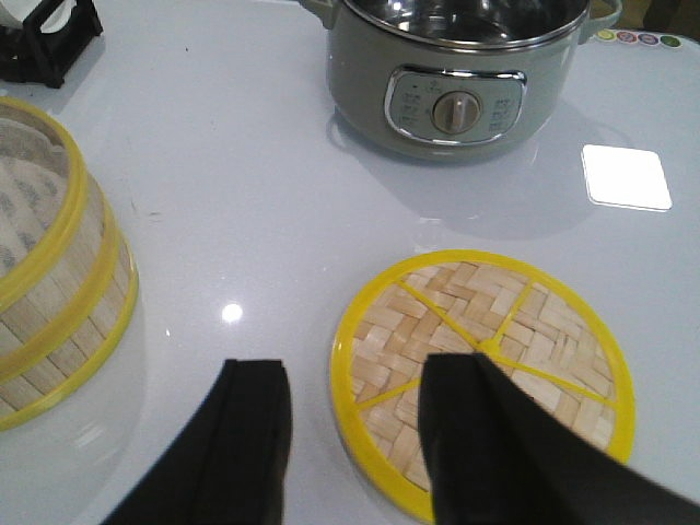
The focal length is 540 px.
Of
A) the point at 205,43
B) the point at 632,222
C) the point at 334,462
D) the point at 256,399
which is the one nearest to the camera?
the point at 256,399

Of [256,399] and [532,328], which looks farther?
[532,328]

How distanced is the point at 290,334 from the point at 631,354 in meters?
0.272

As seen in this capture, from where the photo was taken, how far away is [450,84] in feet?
1.482

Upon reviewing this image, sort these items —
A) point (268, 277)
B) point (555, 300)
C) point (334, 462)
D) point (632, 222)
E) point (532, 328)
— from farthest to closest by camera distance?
point (632, 222) → point (268, 277) → point (555, 300) → point (532, 328) → point (334, 462)

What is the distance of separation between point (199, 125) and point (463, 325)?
0.357 metres

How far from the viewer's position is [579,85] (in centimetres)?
64.4

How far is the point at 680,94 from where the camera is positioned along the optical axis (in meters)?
0.640

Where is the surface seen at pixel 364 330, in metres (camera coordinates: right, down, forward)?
(0.014, 0.062, 0.411)

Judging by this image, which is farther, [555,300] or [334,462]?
[555,300]

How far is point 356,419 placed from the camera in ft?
1.205

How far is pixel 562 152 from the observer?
57.1cm

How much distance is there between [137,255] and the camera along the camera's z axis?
1.548 feet

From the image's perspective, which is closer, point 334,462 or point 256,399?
point 256,399

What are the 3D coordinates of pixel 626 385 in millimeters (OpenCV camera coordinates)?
(203, 98, 394)

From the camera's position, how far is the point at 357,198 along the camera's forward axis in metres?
0.523

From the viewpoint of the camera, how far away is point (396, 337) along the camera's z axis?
40.1 centimetres

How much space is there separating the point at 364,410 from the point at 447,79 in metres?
0.274

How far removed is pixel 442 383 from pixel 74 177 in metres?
0.319

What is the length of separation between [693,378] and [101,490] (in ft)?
1.438

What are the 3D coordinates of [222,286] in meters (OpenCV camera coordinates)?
(-0.105, 0.031, 0.456)

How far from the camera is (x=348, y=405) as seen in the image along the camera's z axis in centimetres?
37.4

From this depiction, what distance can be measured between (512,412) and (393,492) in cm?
28.3
